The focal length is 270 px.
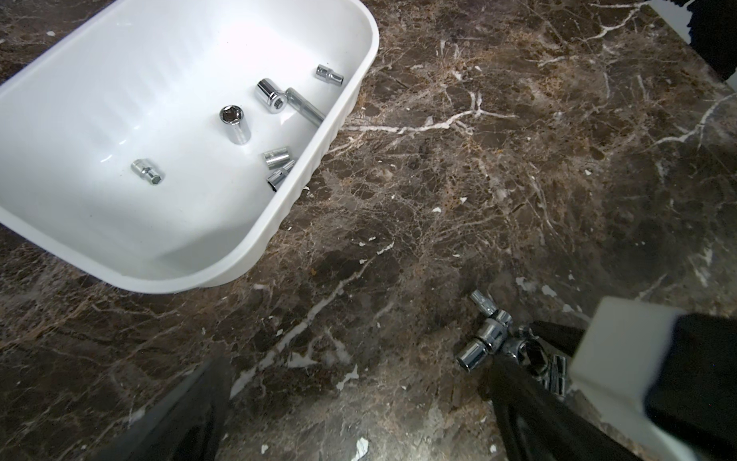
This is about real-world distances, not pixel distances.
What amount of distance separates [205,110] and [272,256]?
0.135 m

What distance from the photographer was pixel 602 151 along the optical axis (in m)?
0.297

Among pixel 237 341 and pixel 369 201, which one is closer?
pixel 237 341

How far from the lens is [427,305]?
0.213 meters

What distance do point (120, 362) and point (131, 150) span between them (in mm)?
143

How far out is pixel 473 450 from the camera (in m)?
0.187

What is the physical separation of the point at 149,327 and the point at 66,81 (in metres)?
0.154

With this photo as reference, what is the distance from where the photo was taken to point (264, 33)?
0.251m

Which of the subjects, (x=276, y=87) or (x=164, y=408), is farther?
(x=276, y=87)

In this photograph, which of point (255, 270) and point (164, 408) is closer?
point (164, 408)

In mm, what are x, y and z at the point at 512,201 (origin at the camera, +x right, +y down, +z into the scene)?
(136, -26, 257)

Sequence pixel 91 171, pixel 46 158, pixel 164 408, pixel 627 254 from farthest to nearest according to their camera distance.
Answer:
1. pixel 627 254
2. pixel 91 171
3. pixel 46 158
4. pixel 164 408

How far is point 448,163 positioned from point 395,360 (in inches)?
6.67

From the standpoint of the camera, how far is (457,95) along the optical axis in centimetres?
28.7

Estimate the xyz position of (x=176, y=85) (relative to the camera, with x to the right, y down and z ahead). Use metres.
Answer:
(-0.164, -0.116, 0.222)

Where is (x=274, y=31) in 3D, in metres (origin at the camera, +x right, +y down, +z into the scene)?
(-0.089, -0.177, 0.247)

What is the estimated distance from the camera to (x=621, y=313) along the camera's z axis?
82 mm

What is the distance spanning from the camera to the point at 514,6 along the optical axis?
35.5 centimetres

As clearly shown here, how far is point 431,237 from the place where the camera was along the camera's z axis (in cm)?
23.1

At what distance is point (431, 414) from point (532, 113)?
297 millimetres

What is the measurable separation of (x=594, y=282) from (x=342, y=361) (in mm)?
228

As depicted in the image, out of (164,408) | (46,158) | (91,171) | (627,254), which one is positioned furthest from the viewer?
(627,254)

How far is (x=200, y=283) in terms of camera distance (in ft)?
0.424
